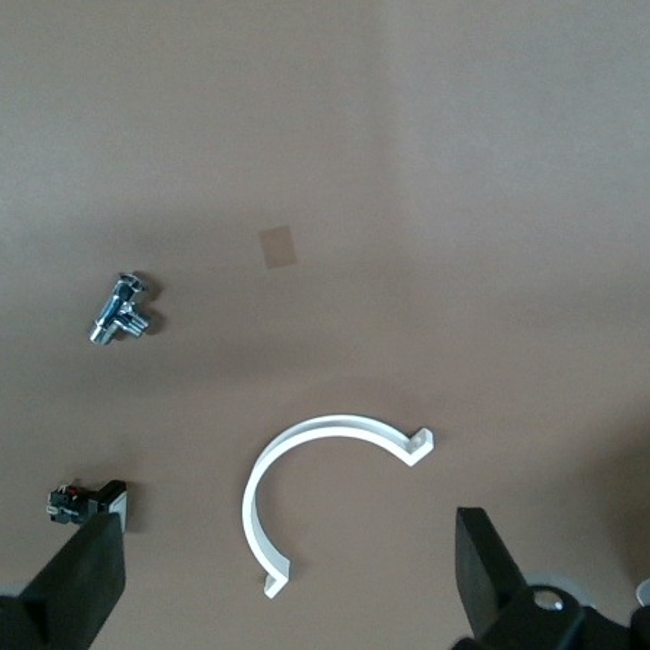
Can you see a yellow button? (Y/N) N
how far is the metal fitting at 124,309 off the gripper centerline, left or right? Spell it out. fifteen centimetres left
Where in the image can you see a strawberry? not in this picture
